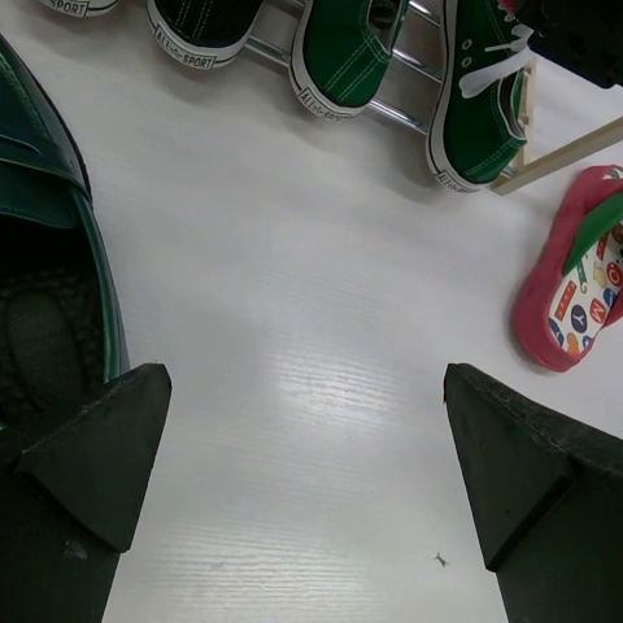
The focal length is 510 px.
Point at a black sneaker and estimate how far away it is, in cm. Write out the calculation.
Location: (201, 33)
Edges: (155, 35), (249, 35)
Size in pixels = 249 - 155 = 94 px
Actual size ≈ 5.9 cm
Distance = focal length · actual size / size in pixels = 510 · 5.9 / 94 = 32.0 cm
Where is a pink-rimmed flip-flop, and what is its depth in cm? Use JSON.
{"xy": [602, 262], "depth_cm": 50.1}
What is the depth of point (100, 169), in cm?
32.6
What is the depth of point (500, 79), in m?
0.374
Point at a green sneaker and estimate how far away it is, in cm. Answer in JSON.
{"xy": [345, 38], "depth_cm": 32.3}
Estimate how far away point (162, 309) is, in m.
0.331
